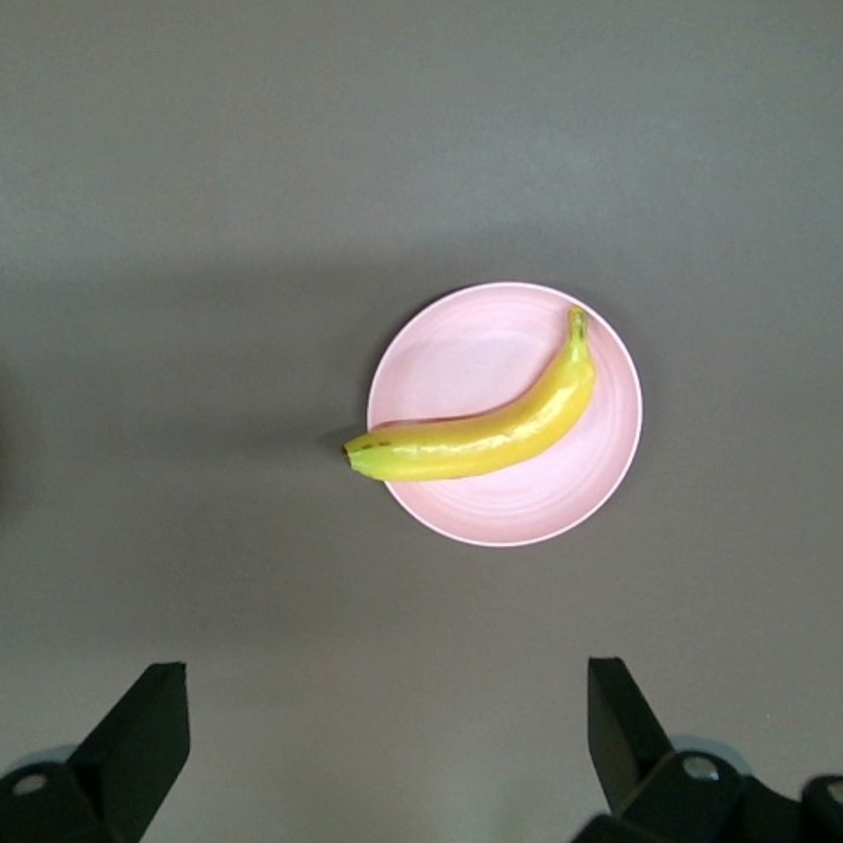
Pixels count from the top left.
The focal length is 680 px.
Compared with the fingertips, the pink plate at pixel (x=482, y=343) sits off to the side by 4.9 cm right.
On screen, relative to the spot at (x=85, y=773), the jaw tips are higher.
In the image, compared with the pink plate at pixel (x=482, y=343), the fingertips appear lower.
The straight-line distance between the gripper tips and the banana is 31.8 cm.
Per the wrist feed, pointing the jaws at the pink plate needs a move up.
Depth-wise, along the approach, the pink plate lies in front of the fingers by 33.9 cm.
